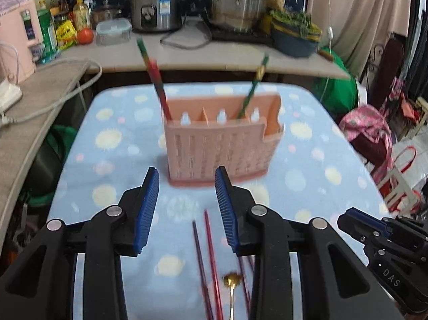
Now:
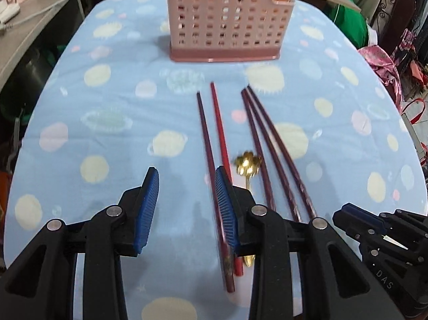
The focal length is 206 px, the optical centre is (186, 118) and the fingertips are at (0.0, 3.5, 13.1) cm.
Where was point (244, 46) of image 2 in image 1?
[235, 171]
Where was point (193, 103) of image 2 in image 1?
[189, 231]
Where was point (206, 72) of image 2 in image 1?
[200, 200]
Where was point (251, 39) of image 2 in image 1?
[242, 166]
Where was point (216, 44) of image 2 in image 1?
[210, 175]
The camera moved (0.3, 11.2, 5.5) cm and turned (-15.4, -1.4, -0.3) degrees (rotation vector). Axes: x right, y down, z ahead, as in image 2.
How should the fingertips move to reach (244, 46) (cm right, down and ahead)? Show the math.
Same point in image 1: (235, 171)
Lens distortion: too large to triangulate
Depth ≈ 29.0 cm
Right of the camera ≈ 8.8 cm
Down from the camera ≈ -10.9 cm
Offset = (right, down, depth) - fingertips = (8.8, -10.9, 29.0) - (0.0, 3.5, 13.1) = (8.8, -14.4, 15.9) cm
Between the fingers? no
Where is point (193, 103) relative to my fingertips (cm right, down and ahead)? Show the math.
Same point in image 1: (189, 231)
Lens distortion: too large to triangulate
Depth ≈ 26.4 cm
Right of the camera = (x - centre x) × depth / focal length = (193 - 186) × 26.4 / 206 = 0.9 cm
Down from the camera = (y - centre y) × depth / focal length = (103 - 118) × 26.4 / 206 = -1.9 cm
Offset = (right, down, depth) - fingertips = (0.9, -1.9, 26.4) - (0.0, 3.5, 13.1) = (0.9, -5.4, 13.3) cm
Between the fingers? no
